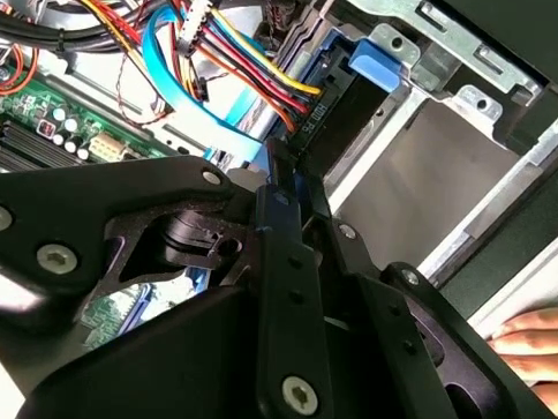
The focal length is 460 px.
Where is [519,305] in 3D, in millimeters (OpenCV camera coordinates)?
(202, 81, 393)

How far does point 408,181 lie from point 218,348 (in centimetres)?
21.3

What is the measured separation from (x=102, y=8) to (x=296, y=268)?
188mm

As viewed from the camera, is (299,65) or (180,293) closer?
(299,65)

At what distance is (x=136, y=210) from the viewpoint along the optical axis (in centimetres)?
9.0

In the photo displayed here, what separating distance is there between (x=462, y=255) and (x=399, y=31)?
8.1cm

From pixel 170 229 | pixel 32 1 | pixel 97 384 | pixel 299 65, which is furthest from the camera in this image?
pixel 32 1

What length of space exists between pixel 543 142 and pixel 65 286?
149 mm

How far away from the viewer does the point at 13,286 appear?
6.3 cm

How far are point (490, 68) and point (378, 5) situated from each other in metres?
0.040

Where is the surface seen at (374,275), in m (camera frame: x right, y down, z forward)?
(0.024, 0.017, 0.119)

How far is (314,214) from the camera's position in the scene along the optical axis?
0.429 ft

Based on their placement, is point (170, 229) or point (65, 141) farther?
point (65, 141)

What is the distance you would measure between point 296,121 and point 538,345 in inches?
13.08

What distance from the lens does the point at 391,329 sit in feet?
0.296

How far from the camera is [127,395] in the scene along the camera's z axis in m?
0.061

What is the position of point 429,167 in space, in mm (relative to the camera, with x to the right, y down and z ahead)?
(81, -23, 251)

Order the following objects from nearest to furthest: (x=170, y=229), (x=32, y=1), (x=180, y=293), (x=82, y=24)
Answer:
(x=170, y=229) < (x=32, y=1) < (x=82, y=24) < (x=180, y=293)

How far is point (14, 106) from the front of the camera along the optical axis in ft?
0.965

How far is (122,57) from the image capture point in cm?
28.9

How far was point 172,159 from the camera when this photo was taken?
0.359 ft

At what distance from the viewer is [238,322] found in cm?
8.3

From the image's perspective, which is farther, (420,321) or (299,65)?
(299,65)
